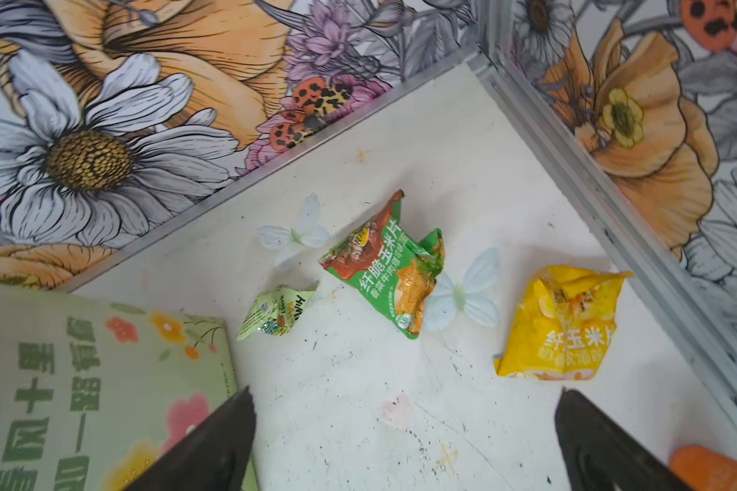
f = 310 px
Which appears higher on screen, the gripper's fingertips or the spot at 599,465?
The gripper's fingertips.

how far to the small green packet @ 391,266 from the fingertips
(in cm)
24.3 cm.

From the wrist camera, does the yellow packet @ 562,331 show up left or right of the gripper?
Right.

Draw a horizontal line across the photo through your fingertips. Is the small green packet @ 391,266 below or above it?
Above.

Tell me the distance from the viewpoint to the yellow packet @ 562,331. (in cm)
27.5 cm.

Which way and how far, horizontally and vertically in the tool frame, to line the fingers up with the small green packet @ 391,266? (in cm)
Left: 1.2 cm, then down: 9.5 cm.

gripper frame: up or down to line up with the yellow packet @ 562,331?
Down.

